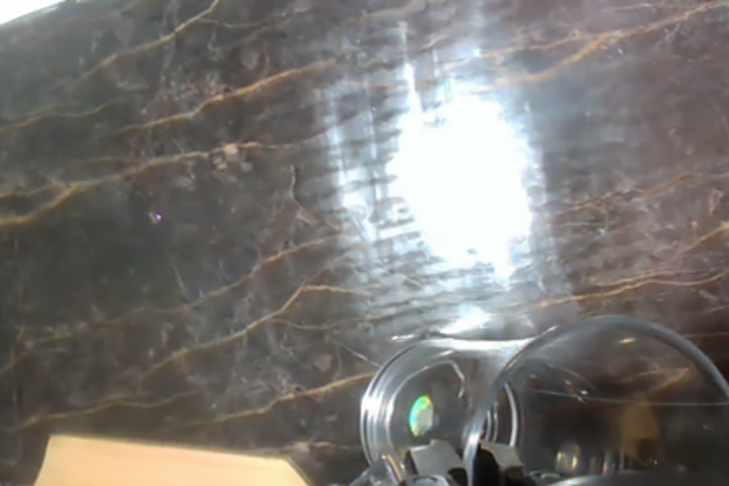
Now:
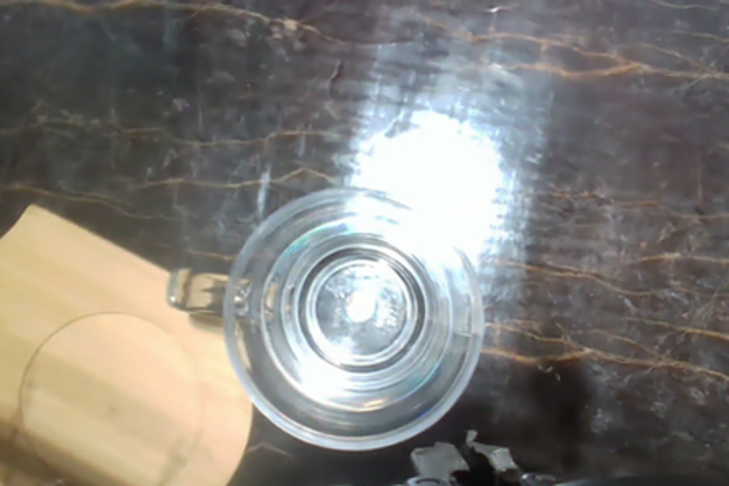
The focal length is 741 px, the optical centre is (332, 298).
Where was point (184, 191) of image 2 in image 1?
[193, 359]
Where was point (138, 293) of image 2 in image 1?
[189, 481]
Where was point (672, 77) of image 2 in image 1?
[651, 32]
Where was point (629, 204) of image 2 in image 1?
[661, 186]
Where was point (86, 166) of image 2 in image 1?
[89, 373]
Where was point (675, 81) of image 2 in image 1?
[656, 34]
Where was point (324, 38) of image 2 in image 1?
[269, 148]
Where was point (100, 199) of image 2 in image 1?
[116, 400]
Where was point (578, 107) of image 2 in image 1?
[562, 106]
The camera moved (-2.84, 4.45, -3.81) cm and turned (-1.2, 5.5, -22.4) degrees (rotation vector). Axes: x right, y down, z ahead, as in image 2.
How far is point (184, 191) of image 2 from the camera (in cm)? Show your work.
In image 1: (193, 359)
Lens distortion: small
Without the rotation = (193, 359) rotated by (1.2, -5.5, 22.4) degrees = (110, 272)
Parallax in y = 272 − 191 = 81 px
Pixels from centre = 272 − 298 = -26 px
Depth = (focal length × move down − pixels from centre × move ahead) ÷ parallax = (741 × 4.45 − (-26) × (-3.81)) ÷ 81 = (3297.45 − 99.06) ÷ 81 = 3198.39 ÷ 81 = 39.5 cm
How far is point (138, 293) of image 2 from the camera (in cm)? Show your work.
In image 1: (189, 481)
Lens distortion: small
Without the rotation = (189, 481) rotated by (1.2, -5.5, 22.4) degrees = (58, 386)
Parallax in y = 386 − 293 = 93 px
Pixels from centre = 386 − 298 = 88 px
Depth = (focal length × move down − pixels from centre × move ahead) ÷ parallax = (741 × 4.45 − 88 × (-3.81)) ÷ 93 = (3297.45 − (-335.28)) ÷ 93 = 3632.73 ÷ 93 = 39.1 cm
